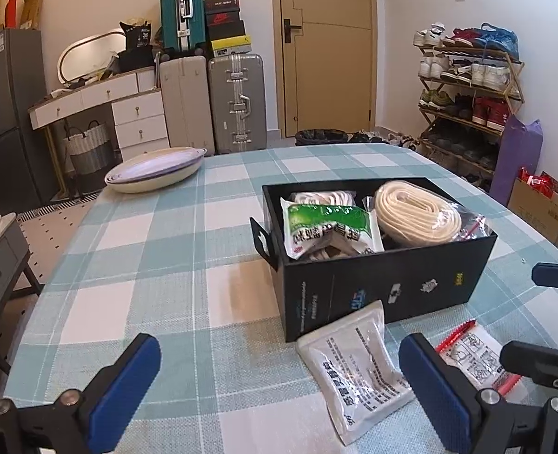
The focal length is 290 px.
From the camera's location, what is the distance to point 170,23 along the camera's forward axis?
1363mm

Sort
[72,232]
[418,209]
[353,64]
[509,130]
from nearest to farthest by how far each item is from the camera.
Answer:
1. [418,209]
2. [509,130]
3. [72,232]
4. [353,64]

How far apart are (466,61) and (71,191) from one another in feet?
8.979

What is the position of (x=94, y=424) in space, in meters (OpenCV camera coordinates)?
(-0.050, 0.051, 0.050)

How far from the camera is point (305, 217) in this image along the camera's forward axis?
0.209 m

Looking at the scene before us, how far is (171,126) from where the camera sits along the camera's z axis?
1.685m

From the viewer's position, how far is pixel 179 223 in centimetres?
35.5

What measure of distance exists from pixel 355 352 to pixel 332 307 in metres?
0.035

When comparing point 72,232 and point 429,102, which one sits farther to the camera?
point 429,102

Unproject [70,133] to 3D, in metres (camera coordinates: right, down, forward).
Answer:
(-1.612, -0.765, 1.704)

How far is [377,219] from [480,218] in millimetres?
93

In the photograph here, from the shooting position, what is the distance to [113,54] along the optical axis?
1360 millimetres

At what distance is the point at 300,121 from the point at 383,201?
7.668 ft

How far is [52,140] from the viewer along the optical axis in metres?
1.549

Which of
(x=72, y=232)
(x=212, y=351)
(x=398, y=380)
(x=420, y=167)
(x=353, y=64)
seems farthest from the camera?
(x=353, y=64)

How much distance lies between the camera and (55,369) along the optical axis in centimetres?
16.2

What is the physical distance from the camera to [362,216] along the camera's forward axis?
0.706 ft

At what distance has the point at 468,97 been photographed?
1278 millimetres

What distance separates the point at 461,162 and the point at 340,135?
85.1 centimetres

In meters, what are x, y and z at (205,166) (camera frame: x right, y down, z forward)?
(-0.144, -0.120, 0.543)

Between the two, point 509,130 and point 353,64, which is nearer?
point 509,130

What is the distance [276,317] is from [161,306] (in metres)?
0.103

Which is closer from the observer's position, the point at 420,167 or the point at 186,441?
the point at 186,441
